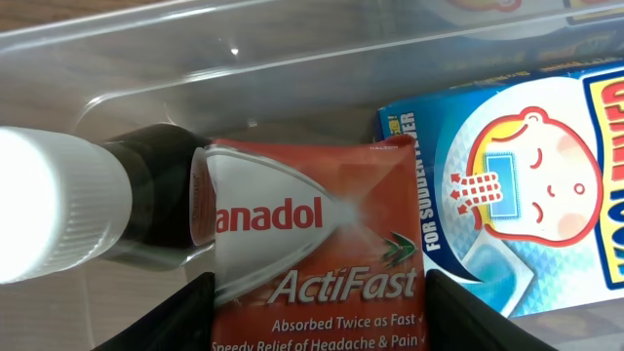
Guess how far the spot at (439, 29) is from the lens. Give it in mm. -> Approximately 172mm
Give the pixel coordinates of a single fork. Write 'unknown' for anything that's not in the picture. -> unknown
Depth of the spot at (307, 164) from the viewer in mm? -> Approximately 88mm
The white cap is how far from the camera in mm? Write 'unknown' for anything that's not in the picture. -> Approximately 61mm
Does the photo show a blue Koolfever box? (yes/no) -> Yes
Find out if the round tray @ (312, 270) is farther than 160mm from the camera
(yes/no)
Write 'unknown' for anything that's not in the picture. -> unknown
